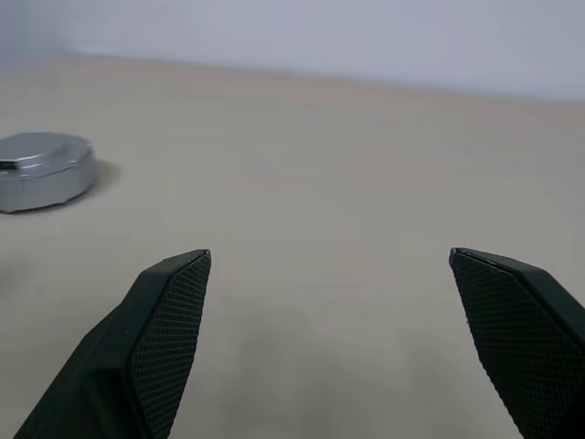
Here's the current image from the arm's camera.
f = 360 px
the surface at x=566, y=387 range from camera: 6.1 centimetres.
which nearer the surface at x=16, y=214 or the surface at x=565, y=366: The surface at x=565, y=366.
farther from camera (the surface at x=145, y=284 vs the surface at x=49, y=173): The surface at x=49, y=173.
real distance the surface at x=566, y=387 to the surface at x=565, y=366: 0.3 centimetres.
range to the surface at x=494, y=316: 8.2 centimetres.
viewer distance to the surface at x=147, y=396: 6.3 centimetres.
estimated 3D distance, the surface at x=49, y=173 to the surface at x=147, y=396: 27.1 centimetres.
